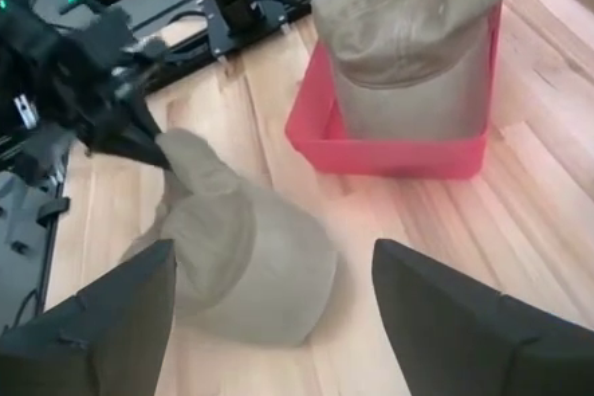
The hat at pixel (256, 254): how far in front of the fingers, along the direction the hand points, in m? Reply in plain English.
Still 0.226 m.
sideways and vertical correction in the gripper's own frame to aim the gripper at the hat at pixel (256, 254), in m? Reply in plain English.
The gripper should go 0.006 m right and 0.128 m down.
